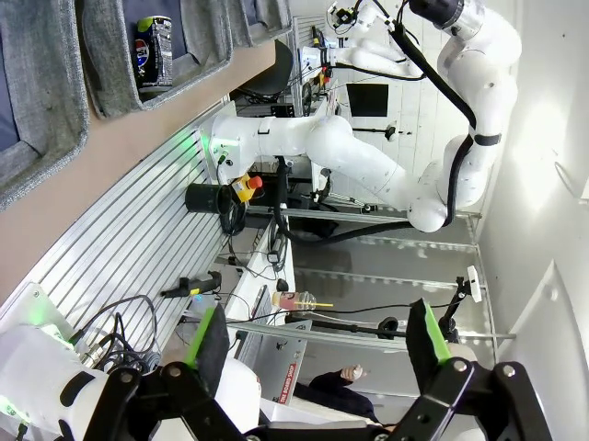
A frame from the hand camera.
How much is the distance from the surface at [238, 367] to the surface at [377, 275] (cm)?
322.1cm
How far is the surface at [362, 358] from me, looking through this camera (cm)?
276.2cm
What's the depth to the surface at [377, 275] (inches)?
133.5in
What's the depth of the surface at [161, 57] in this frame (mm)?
396mm
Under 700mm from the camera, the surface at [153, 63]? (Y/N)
Y
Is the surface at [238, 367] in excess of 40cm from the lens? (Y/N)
N
